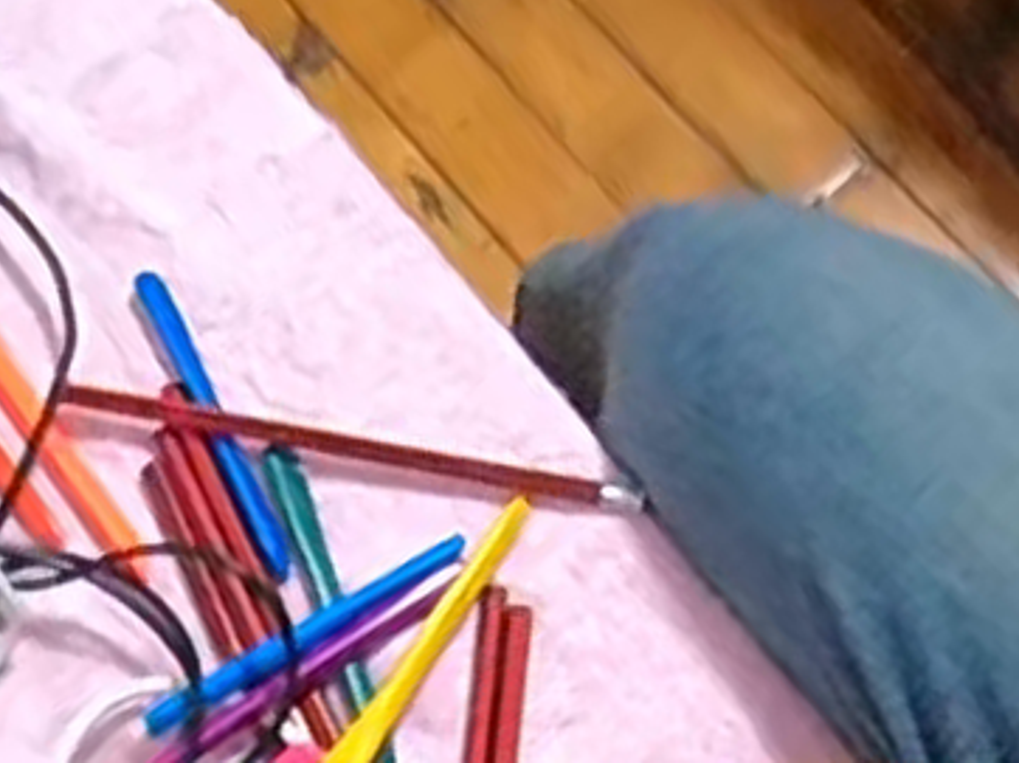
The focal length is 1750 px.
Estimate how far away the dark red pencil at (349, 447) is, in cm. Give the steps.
Edges: (60, 394), (643, 505)
True size across the view ≈ 18.2 cm
Size in pixels = √((643 - 60)² + (505 - 394)²) = 593 px
Depth = focal length · true size / size in pixels = 1750 · 18.2 / 593 = 53.7 cm
